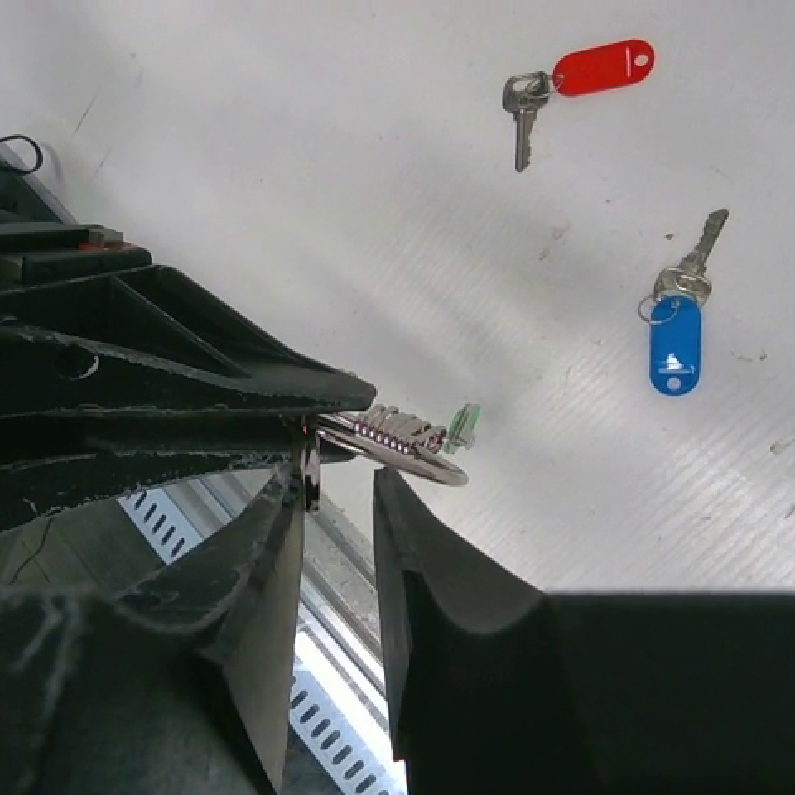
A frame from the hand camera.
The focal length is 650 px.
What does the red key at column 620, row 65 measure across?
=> 0.022 meters
